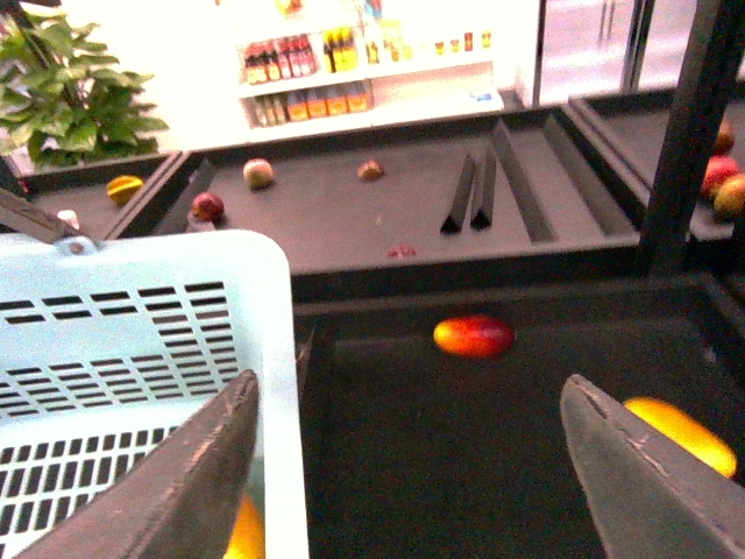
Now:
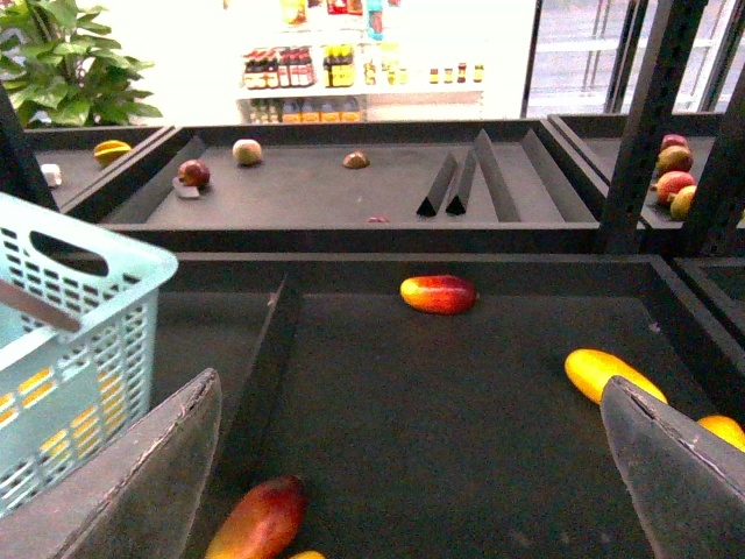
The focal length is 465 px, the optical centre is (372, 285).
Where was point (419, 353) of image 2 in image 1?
[460, 408]
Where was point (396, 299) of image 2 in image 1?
[429, 343]
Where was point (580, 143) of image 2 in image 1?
[607, 133]
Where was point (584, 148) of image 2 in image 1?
[613, 138]
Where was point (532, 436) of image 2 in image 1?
hidden
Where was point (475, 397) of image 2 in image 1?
[524, 459]
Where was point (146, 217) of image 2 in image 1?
hidden
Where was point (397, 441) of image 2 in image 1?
[447, 519]
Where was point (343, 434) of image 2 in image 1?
[391, 514]
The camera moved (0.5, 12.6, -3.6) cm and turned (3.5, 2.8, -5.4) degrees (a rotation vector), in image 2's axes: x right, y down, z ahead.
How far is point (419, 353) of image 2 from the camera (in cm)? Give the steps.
Match in image 1: (460, 408)
Lens distortion: small
With the camera's turn undone = (460, 408) rotated by (-3.5, -2.8, 5.4) degrees = (425, 445)
Shift in y = 445 − 353 = 92 px
Pixels from centre = 445 − 285 = 160 px
Depth = (focal length × move down − pixels from centre × move ahead) ÷ shift = (465 × 12.6 − 160 × (-3.6)) ÷ 92 = (5859 − (-576)) ÷ 92 = 6435 ÷ 92 = 69.9 cm
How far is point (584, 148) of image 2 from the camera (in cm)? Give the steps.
Match in image 1: (613, 138)
Lens distortion: small
With the camera's turn undone = (613, 138) rotated by (-3.5, -2.8, 5.4) degrees = (592, 193)
Shift in y = 193 − 148 = 45 px
Pixels from centre = 193 − 285 = -92 px
Depth = (focal length × move down − pixels from centre × move ahead) ÷ shift = (465 × 12.6 − (-92) × (-3.6)) ÷ 45 = (5859 − 331.2) ÷ 45 = 5527.8 ÷ 45 = 122.8 cm
